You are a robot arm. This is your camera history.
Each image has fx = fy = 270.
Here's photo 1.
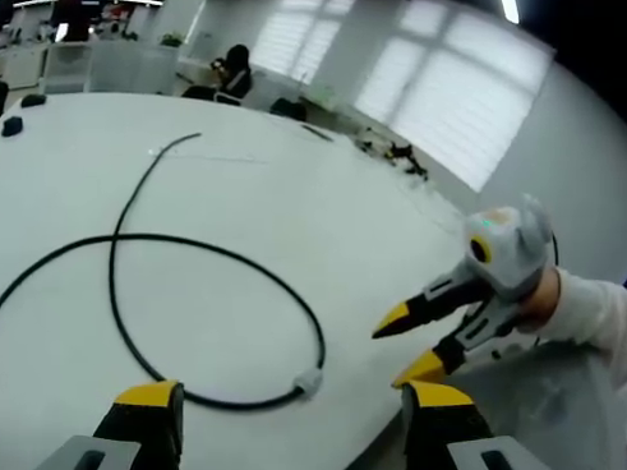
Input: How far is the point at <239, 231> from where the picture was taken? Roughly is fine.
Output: 388mm
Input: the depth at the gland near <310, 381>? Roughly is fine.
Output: 227mm
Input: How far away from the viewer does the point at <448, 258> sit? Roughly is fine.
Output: 770mm
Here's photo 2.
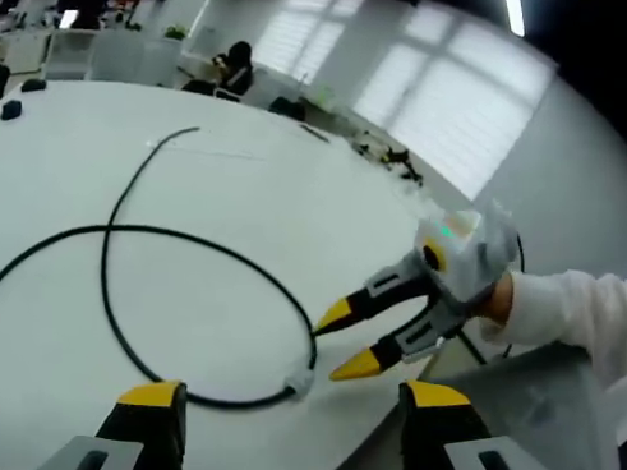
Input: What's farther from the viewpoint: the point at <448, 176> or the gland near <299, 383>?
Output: the point at <448, 176>
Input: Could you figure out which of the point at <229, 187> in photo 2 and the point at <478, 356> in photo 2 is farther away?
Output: the point at <478, 356> in photo 2
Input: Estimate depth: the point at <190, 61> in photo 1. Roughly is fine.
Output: 2590mm
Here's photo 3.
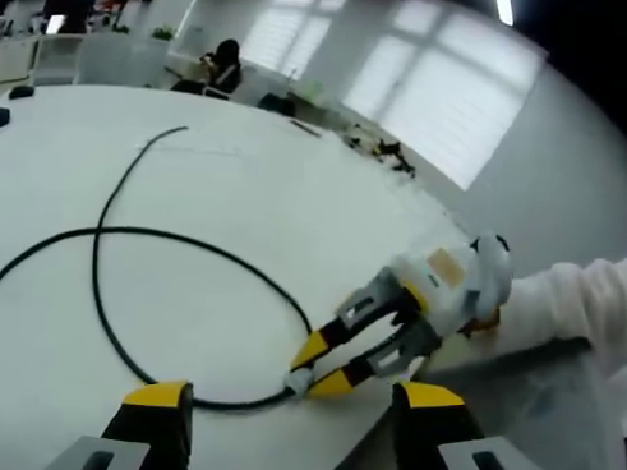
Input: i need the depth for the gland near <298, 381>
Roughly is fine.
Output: 219mm
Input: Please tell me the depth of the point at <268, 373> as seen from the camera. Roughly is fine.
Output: 229mm
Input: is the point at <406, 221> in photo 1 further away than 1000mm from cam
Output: no
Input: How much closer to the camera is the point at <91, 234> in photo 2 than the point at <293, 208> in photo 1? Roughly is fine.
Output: 294mm
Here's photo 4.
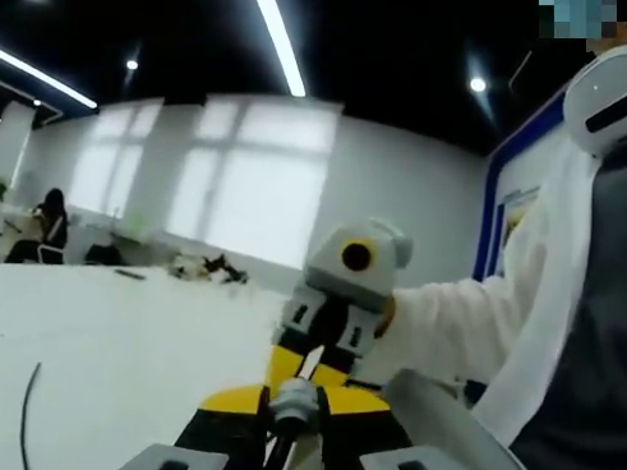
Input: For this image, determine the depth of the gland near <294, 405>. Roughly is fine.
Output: 89mm
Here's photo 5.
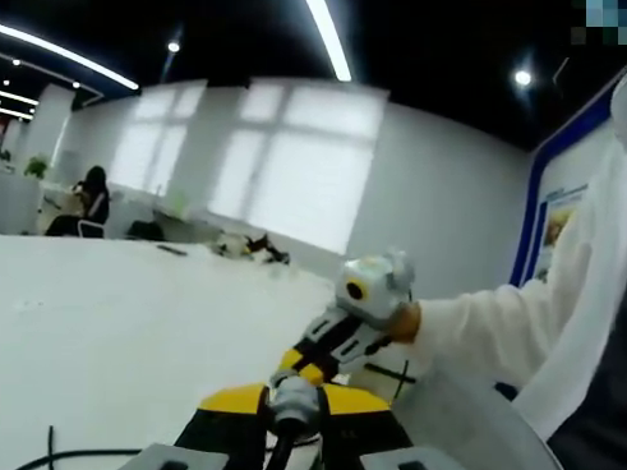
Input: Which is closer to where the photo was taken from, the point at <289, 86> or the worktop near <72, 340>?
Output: the worktop near <72, 340>
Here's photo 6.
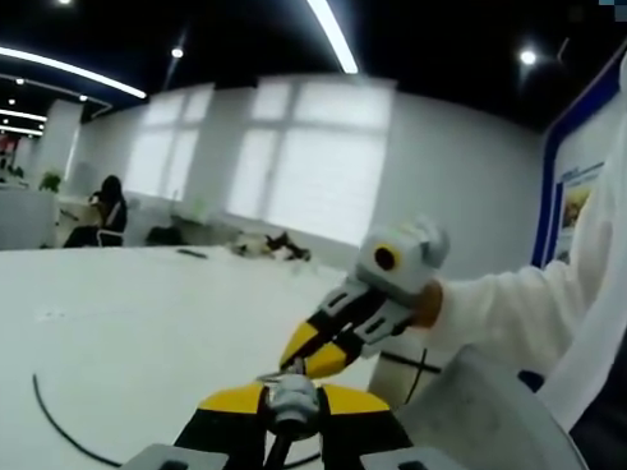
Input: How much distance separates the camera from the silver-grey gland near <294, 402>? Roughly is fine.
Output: 83mm
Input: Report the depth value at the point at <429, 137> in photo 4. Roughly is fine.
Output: 2591mm
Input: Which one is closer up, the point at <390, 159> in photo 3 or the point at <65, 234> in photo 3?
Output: the point at <65, 234> in photo 3
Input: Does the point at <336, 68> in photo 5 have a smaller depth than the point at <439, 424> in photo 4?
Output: no
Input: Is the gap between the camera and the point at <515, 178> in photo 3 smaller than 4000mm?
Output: yes
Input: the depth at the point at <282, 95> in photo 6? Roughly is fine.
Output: 2784mm
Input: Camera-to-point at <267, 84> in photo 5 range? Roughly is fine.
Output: 2815mm
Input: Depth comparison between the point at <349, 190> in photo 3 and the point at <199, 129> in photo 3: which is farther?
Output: the point at <349, 190> in photo 3
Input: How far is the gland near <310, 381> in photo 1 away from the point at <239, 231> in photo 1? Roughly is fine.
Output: 240mm
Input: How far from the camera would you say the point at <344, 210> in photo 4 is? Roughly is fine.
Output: 2549mm
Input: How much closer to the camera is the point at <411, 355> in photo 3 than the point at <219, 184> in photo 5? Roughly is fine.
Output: 2634mm
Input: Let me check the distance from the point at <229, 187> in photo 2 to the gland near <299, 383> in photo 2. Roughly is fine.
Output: 362mm
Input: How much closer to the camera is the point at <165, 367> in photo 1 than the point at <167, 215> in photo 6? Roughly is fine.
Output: 1577mm
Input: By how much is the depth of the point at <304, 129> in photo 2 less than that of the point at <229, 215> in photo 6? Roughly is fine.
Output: 1578mm
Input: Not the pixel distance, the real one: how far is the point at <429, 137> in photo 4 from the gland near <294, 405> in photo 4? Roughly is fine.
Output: 3019mm
